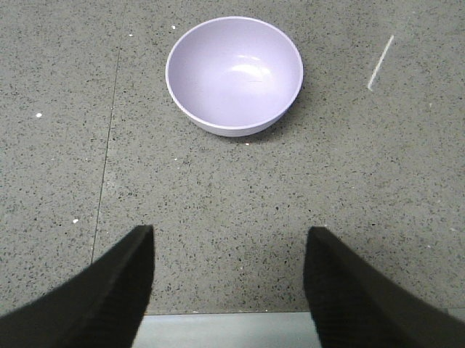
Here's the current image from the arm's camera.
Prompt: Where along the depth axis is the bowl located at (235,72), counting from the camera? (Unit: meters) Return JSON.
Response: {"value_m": 0.398}

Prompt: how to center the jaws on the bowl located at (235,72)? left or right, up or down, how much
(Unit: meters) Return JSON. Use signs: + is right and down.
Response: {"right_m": 0.006, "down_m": -0.021}

